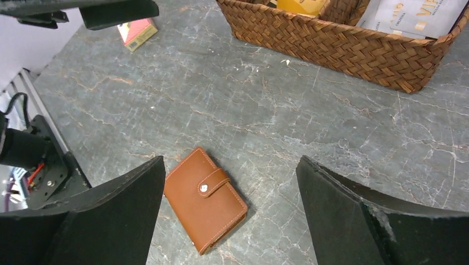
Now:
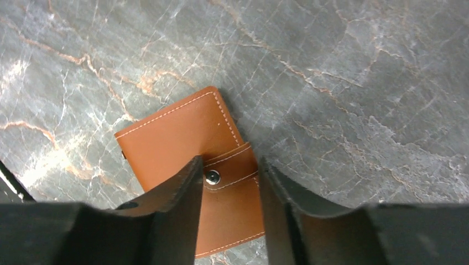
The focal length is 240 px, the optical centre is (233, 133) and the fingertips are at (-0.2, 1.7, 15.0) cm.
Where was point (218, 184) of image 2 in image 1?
[206, 191]
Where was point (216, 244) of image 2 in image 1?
[210, 233]
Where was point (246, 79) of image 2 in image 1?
[221, 139]
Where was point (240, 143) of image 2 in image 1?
[216, 168]
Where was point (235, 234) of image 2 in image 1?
[222, 221]
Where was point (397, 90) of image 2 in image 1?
[292, 120]
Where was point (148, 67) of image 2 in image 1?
[178, 148]
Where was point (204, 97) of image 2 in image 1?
[196, 152]
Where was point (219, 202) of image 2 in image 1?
[208, 202]
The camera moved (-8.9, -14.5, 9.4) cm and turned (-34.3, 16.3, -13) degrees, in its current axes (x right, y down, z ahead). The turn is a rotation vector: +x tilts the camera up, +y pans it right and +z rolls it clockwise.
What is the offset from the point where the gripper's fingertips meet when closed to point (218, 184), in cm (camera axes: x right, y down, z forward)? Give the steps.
Same point in image 1: (206, 191)
Lens distortion: small
Corrected for the turn = (206, 191) rotated by (34.3, -16.3, 13) degrees = (131, 23)
Disparity in y = 23 − 184 = -161 px
Pixels from centre = 23 − 133 = -110 px
Depth = (focal length × move down − pixels from centre × move ahead) / disparity = (240 × (-14.5) − (-110) × 9.4) / (-161) = (-3480 − (-1034)) / (-161) = -2446 / (-161) = 15.2 cm
Right of the camera = (x − centre x) × depth / focal length = (218 − 233) × 15.2 / 240 = -0.9 cm
Down from the camera = (y − centre y) × depth / focal length = (184 − 133) × 15.2 / 240 = 3.2 cm
From the fingertips = (right, down, depth) − fingertips = (-0.9, 3.2, 15.2) − (-0.2, 1.7, 15.0) = (-0.7, 1.5, 0.2) cm
Between the fingers? maybe
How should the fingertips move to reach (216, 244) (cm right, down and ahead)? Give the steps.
Same point in image 1: (210, 233)
Lens distortion: small
Corrected for the turn = (210, 233) rotated by (34.3, -16.3, 13) degrees = (133, 69)
Disparity in y = 69 − 244 = -175 px
Pixels from centre = 69 − 133 = -64 px
Depth = (focal length × move down − pixels from centre × move ahead) / disparity = (240 × (-14.5) − (-64) × 9.4) / (-175) = (-3480 − (-601.6)) / (-175) = -2878.4 / (-175) = 16.4 cm
Right of the camera = (x − centre x) × depth / focal length = (216 − 233) × 16.4 / 240 = -1.2 cm
Down from the camera = (y − centre y) × depth / focal length = (244 − 133) × 16.4 / 240 = 7.6 cm
From the fingertips = (right, down, depth) − fingertips = (-1.2, 7.6, 16.4) − (-0.2, 1.7, 15.0) = (-1.0, 5.9, 1.4) cm
Between the fingers? no
